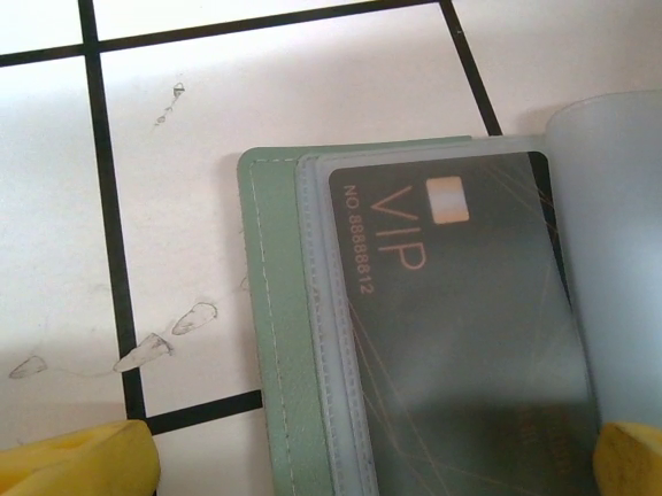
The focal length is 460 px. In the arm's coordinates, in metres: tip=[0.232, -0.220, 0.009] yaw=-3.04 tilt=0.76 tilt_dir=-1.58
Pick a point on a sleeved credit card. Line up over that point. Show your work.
Sleeved credit card: at (460, 346)
Where the gripper would land: (372, 443)
Error right in the picture ≈ 0.019 m
Error up in the picture ≈ 0.020 m
Picture right, in the arm's axes = (cos(yaw), sin(yaw)) = (cos(-3.04), sin(-3.04)) = (-0.995, -0.101)
Picture up, in the arm's axes = (-sin(yaw), cos(yaw)) = (0.101, -0.995)
Move = error right × picture right + error up × picture up = 0.019 × (-0.995, -0.101) + 0.020 × (0.101, -0.995) = (-0.017, -0.022) m
New position = tip + move = (0.232, -0.220) + (-0.017, -0.022) = (0.215, -0.242) m
Distance to move = √((-0.017)² + (-0.022)²) = 0.028 m
Lined up to begin with (within 0.02 m)? 0.028 ≥ 0.02, so no
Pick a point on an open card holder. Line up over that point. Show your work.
Open card holder: at (267, 346)
Where the gripper would land: (372, 443)
Error right in the picture ≈ -0.022 m
Error up in the picture ≈ 0.019 m
Picture right, in the arm's axes = (cos(yaw), sin(yaw)) = (cos(-3.04), sin(-3.04)) = (-0.995, -0.101)
Picture up, in the arm's axes = (-sin(yaw), cos(yaw)) = (0.101, -0.995)
Move = error right × picture right + error up × picture up = -0.022 × (-0.995, -0.101) + 0.019 × (0.101, -0.995) = (0.024, -0.017) m
New position = tip + move = (0.232, -0.220) + (0.024, -0.017) = (0.256, -0.237) m
Distance to move = √(0.024² + (-0.017)²) = 0.029 m
Lined up to begin with (within 0.02 m)? 0.029 ≥ 0.02, so no
